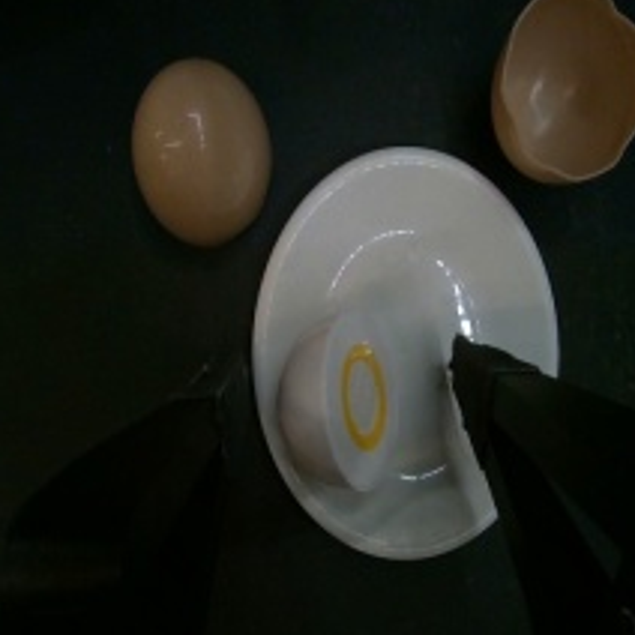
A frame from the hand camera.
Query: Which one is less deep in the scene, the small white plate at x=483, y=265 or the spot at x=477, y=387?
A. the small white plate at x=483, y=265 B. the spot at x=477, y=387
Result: B.
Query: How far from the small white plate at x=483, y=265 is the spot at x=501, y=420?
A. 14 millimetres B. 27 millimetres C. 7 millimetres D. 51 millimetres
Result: D.
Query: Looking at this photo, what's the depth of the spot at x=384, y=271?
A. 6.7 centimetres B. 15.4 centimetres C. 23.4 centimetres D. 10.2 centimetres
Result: B.
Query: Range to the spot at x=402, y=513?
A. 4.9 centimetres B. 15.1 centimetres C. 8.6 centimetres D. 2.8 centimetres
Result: B.
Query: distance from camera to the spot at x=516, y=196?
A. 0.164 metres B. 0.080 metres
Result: A.
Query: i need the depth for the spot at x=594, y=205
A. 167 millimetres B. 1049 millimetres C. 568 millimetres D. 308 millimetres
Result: A.
